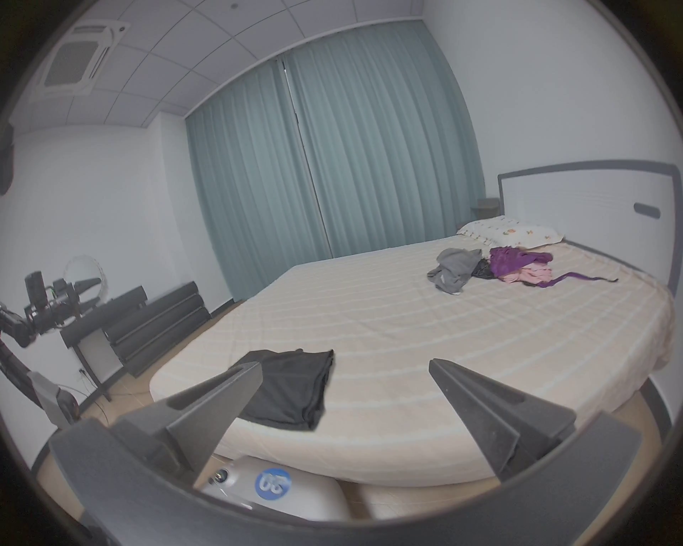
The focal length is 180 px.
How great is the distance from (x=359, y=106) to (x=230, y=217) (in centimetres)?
191.4

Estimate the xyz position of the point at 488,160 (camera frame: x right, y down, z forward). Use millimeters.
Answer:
(1348, -1041, 1239)

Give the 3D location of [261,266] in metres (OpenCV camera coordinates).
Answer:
(-0.988, -0.095, 2.191)

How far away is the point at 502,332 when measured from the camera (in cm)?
36.5

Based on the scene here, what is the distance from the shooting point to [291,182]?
1773 mm

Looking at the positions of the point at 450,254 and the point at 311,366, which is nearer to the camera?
the point at 311,366

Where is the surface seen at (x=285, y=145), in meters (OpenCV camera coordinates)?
(-0.587, -1.343, 1.644)

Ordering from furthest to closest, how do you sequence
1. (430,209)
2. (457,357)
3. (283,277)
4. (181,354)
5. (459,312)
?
(430,209) > (283,277) > (181,354) > (459,312) > (457,357)

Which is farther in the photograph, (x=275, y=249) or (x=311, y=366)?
(x=275, y=249)

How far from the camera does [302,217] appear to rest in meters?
1.889

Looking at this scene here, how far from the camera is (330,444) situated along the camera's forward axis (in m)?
0.250

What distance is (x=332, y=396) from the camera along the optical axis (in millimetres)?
347

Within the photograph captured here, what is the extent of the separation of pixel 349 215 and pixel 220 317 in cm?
197.6

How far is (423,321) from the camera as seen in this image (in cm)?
51.1

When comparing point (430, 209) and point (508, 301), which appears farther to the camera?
point (430, 209)

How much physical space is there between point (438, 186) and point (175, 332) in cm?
313.3

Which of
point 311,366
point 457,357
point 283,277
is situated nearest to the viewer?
point 457,357

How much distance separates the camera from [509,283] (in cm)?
53.5

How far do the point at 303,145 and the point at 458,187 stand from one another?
160.0 cm

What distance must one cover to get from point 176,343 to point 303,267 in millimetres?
1677

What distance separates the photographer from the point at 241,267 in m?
2.266

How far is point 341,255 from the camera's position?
76.66 inches

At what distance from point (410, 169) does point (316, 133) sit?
99.3 centimetres
